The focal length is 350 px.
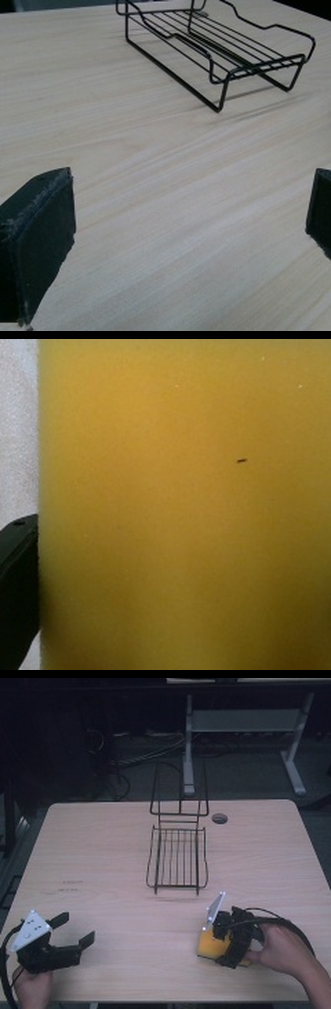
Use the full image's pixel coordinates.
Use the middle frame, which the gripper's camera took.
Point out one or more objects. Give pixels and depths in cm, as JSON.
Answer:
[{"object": "sponge", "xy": [201, 490], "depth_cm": 6.5}]

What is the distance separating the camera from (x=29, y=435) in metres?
0.103

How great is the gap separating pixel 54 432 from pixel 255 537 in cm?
4.3

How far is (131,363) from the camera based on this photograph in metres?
0.064

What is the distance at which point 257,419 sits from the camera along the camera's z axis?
0.064m

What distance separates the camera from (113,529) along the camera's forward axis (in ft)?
0.218

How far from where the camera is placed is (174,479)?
0.212 ft

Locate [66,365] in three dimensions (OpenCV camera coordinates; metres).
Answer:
(-0.019, -0.026, 0.065)

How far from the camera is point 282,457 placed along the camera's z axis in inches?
2.55

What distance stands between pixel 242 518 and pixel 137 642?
0.105 feet

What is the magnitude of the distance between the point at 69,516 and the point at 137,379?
0.096 ft

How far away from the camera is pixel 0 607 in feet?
0.204

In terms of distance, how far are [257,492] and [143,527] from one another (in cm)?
2.2

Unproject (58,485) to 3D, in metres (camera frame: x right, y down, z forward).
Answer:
(-0.021, -0.004, 0.067)

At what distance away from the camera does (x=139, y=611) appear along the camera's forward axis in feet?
0.221
